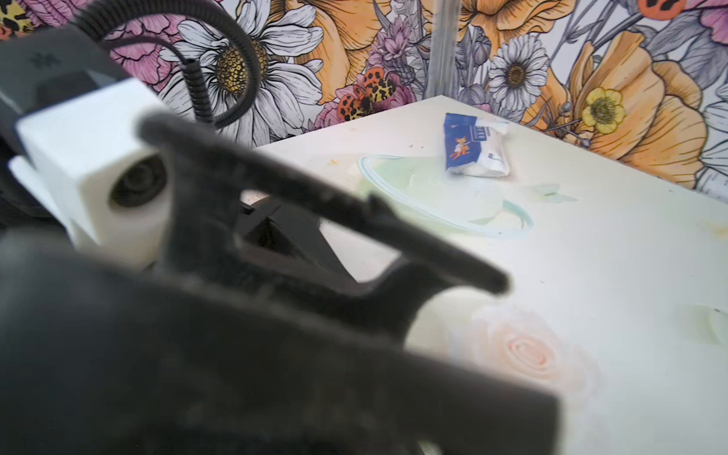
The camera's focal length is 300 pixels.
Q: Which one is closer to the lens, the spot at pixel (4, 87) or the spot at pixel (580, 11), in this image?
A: The spot at pixel (4, 87)
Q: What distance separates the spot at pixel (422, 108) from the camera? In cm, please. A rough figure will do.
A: 66 centimeters
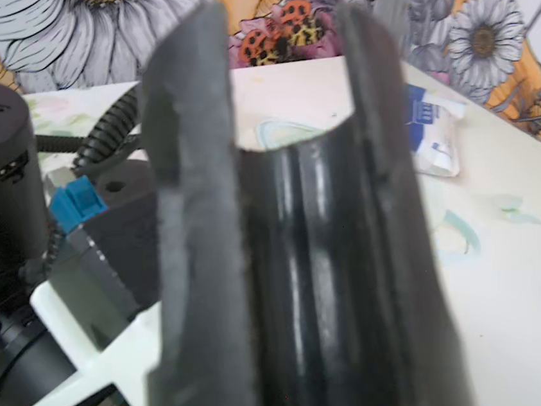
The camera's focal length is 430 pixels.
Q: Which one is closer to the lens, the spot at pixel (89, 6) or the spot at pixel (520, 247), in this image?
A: The spot at pixel (520, 247)
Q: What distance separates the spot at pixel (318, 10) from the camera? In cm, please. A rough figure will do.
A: 69 centimeters
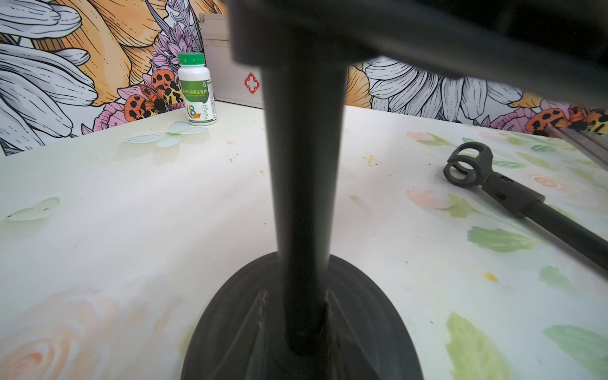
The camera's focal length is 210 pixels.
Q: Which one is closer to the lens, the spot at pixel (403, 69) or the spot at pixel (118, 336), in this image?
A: The spot at pixel (118, 336)
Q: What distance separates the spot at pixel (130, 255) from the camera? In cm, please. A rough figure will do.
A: 16 centimeters
